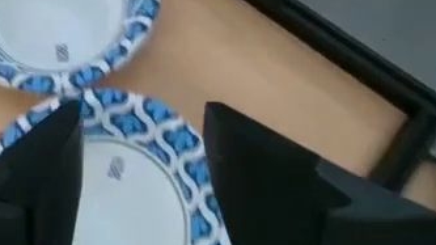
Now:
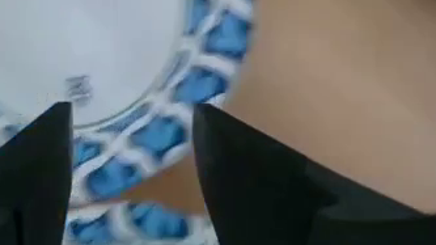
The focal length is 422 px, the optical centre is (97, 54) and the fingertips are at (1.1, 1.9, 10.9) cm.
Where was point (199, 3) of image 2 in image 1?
out of view
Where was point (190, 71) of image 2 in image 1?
[128, 29]
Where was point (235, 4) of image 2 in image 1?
out of view
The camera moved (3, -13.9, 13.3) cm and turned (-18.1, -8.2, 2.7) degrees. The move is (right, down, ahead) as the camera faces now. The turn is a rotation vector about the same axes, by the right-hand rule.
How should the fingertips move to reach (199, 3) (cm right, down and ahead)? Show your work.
Same point in image 1: out of view, so can't triangulate
Estimated depth ≈ 19.8 cm
Right of the camera = (x - centre x) × depth / focal length = (199 - 97) × 19.8 / 422 = 4.8 cm
Down from the camera = (y - centre y) × depth / focal length = (3 - 54) × 19.8 / 422 = -2.4 cm
From the fingertips = (right, down, depth) - fingertips = (4.8, -2.4, 19.8) - (1.1, 1.9, 10.9) = (3.7, -4.3, 8.9) cm
If I closed now, would that point be between the fingertips? no
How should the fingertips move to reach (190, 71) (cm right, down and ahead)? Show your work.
Same point in image 1: (128, 29)
Lens distortion: small
Without the rotation = (128, 29) rotated by (18.1, 8.2, -2.7) degrees = (190, -118)
Shift in y = -118 - 71 = -189 px
Pixels from centre = -118 - 54 = -172 px
Depth = (focal length × move down - pixels from centre × move ahead) / shift = (422 × (-13.9) - (-172) × 13.3) / (-189) = (-5865.8 - (-2287.6)) / (-189) = -3578.2 / (-189) = 18.9 cm
Right of the camera = (x - centre x) × depth / focal length = (190 - 97) × 18.9 / 422 = 4.2 cm
Down from the camera = (y - centre y) × depth / focal length = (71 - 54) × 18.9 / 422 = 0.8 cm
From the fingertips = (right, down, depth) - fingertips = (4.2, 0.8, 18.9) - (1.1, 1.9, 10.9) = (3.1, -1.1, 8.0) cm
If I closed now, would that point be between the fingertips? no
